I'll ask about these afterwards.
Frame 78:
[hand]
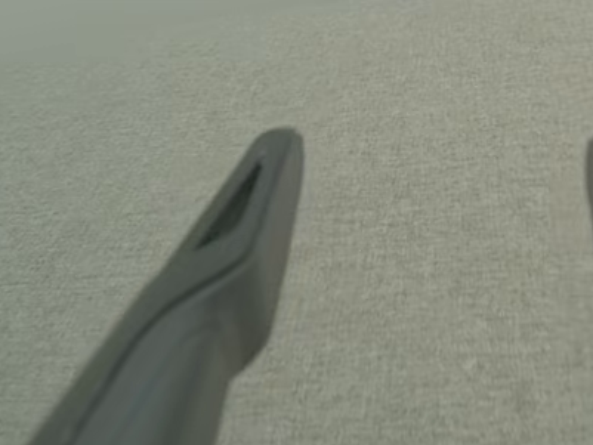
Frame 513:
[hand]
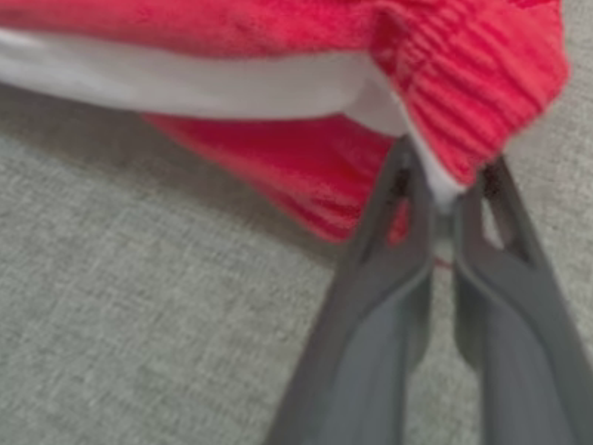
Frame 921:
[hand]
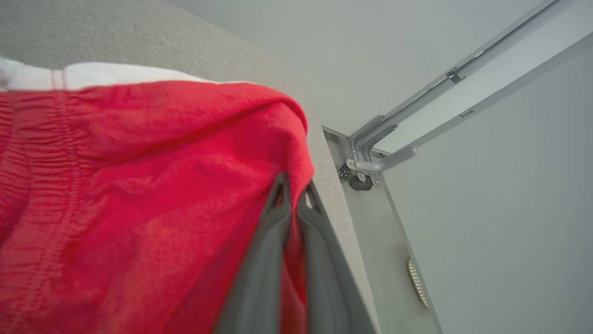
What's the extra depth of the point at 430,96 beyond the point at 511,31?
Just about 19.0 cm.

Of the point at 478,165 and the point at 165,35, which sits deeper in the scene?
The point at 478,165 is more distant.

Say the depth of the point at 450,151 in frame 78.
Roughly 26.9 cm.

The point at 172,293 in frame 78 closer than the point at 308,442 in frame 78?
yes

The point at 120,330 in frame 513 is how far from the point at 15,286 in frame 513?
Somewhere around 2.0 cm.

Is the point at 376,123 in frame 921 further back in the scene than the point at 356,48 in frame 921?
yes

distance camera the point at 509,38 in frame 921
Estimated at 65.4 cm.

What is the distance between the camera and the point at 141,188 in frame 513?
It's roughly 14.4 cm from the lens.

